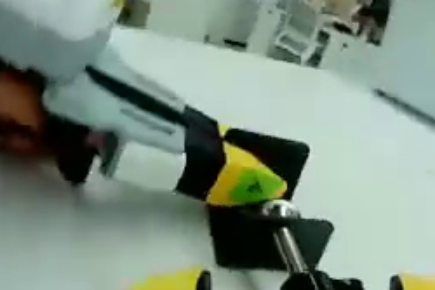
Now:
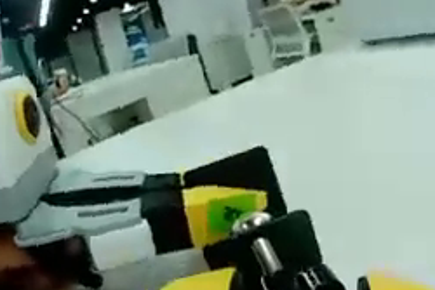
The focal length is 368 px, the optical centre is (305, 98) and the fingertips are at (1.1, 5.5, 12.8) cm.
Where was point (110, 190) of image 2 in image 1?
[150, 99]
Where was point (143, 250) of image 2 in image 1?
[164, 183]
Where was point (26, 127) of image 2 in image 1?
out of view
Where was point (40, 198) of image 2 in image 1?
[85, 68]
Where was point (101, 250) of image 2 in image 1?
[129, 162]
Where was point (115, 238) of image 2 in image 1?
[149, 157]
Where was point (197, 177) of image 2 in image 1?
[242, 140]
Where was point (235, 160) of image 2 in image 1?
[280, 143]
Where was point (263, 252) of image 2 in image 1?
[288, 244]
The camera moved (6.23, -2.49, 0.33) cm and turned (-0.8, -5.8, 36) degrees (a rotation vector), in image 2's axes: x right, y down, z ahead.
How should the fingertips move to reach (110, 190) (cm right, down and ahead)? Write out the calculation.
In image 1: (150, 99)
Lens distortion: too large to triangulate
Estimated depth ≈ 17.6 cm
Right of the camera ≈ -10.6 cm
Down from the camera ≈ 5.0 cm
Offset = (right, down, depth) − fingertips = (-10.6, 5.0, 17.6) − (1.1, 5.5, 12.8) = (-11.7, -0.5, 4.8) cm
Between the fingers? no
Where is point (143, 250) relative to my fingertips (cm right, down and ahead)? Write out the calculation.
In image 1: (164, 183)
Lens distortion: too large to triangulate
Estimated depth ≈ 14.9 cm
Right of the camera ≈ -7.5 cm
Down from the camera ≈ 7.1 cm
Offset = (right, down, depth) − fingertips = (-7.5, 7.1, 14.9) − (1.1, 5.5, 12.8) = (-8.6, 1.6, 2.1) cm
Between the fingers? no
